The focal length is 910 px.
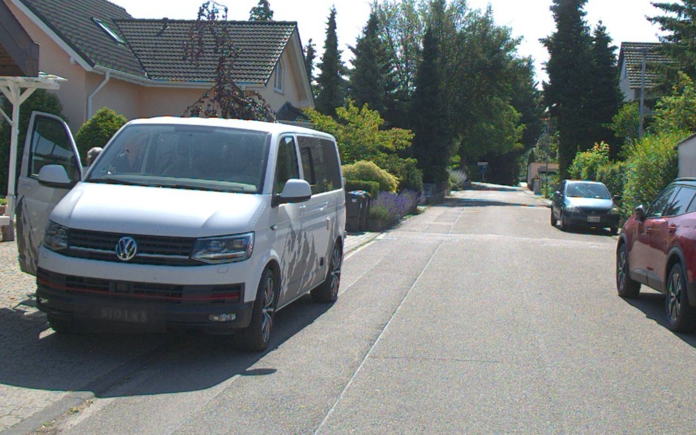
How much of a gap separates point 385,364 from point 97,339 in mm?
2369

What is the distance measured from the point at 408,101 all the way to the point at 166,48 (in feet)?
61.2

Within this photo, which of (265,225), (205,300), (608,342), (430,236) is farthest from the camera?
(430,236)

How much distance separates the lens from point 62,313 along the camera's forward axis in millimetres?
7494

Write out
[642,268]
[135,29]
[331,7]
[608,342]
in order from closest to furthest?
[608,342], [642,268], [135,29], [331,7]

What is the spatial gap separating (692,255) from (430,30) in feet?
135

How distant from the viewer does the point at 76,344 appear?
7.30 m

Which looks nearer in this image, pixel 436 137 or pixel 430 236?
pixel 430 236

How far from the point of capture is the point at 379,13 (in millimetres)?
53132

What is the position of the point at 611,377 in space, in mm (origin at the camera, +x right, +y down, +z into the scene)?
(1937, 1121, 6734)

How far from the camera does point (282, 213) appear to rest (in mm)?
7976

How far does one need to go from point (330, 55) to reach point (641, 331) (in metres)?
38.6

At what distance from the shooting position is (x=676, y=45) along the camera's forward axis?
47.5 metres

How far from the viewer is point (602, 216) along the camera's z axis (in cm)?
2565

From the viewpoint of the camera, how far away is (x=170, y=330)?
26.5 ft

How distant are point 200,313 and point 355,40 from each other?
39444 mm

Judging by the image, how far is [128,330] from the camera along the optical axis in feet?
25.7

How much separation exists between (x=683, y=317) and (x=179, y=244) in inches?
205

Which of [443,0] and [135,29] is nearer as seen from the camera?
[135,29]

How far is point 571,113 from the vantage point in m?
50.4

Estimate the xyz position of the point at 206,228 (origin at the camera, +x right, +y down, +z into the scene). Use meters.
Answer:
(-1.09, 0.08, 7.07)

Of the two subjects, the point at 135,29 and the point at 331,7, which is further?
the point at 331,7

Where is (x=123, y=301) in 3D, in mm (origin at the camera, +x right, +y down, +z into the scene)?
(-1721, 609, 7048)
